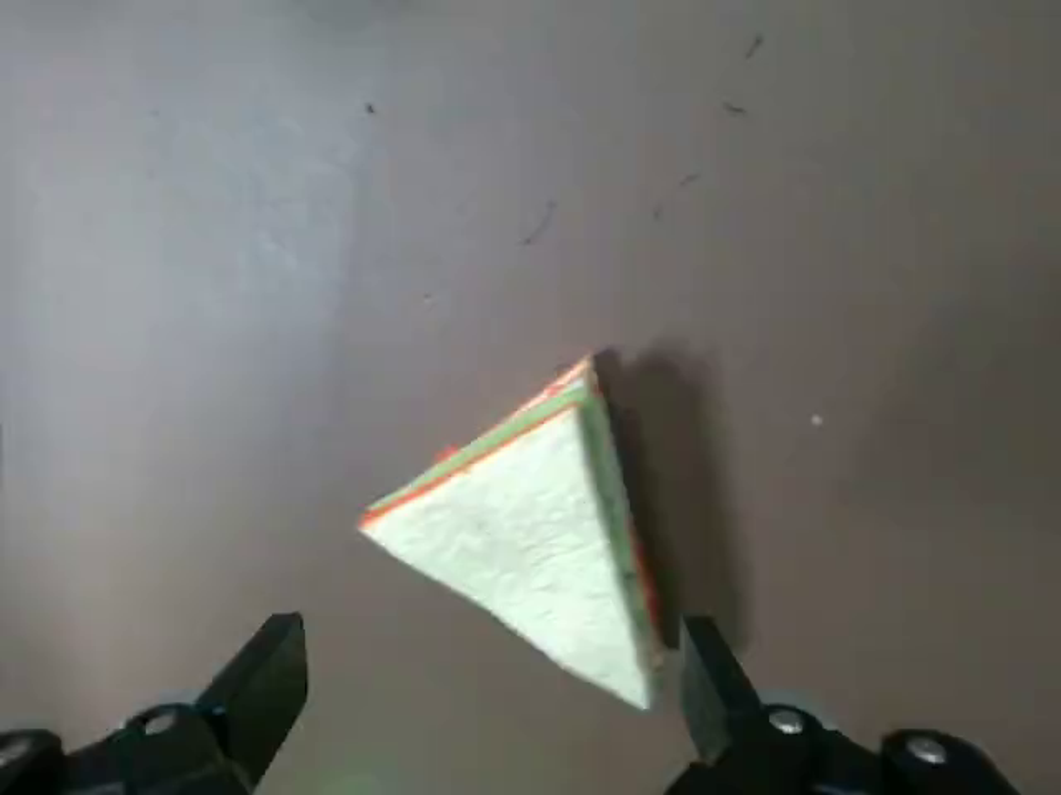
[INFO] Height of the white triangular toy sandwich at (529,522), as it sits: 5.1 cm.
